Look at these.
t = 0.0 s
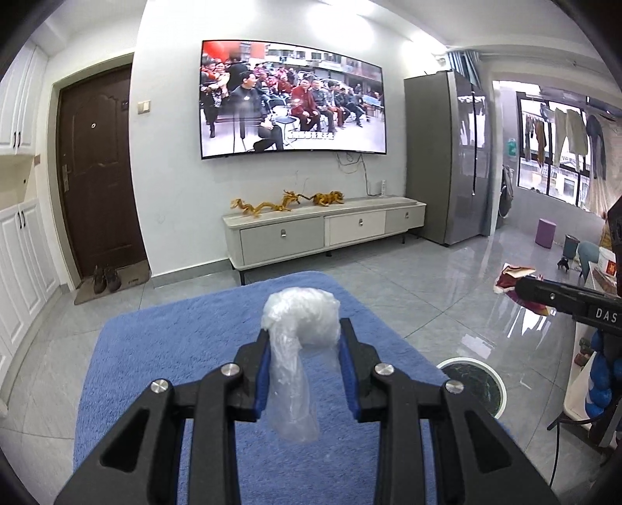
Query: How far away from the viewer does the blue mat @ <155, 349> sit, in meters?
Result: Depth: 0.36 meters.
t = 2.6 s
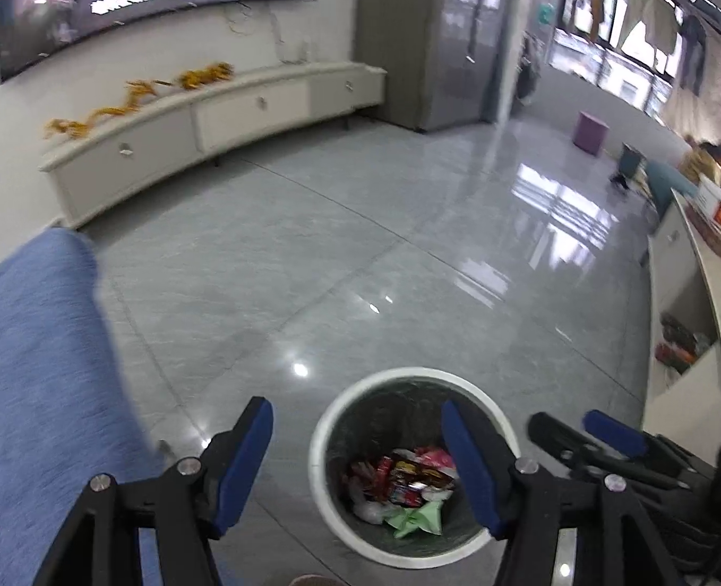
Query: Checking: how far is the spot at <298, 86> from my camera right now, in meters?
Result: It's about 1.36 meters away.
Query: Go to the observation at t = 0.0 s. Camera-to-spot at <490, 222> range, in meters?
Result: Depth: 2.32 meters.
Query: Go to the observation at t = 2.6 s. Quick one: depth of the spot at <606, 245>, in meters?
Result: It's about 1.23 meters away.
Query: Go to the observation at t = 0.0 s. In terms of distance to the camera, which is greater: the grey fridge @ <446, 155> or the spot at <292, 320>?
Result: That's the grey fridge @ <446, 155>.
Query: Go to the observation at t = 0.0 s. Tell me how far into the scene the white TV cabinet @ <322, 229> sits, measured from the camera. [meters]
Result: About 1.67 meters.
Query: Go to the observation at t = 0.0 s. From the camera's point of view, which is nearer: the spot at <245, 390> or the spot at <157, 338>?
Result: The spot at <245, 390>, it seems.
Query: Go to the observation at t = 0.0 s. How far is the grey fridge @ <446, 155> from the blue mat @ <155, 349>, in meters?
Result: It's about 2.40 meters.
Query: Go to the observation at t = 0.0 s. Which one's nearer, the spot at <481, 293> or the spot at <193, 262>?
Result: I'd say the spot at <481, 293>.
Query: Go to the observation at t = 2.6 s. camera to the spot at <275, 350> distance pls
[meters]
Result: 0.73 meters from the camera.
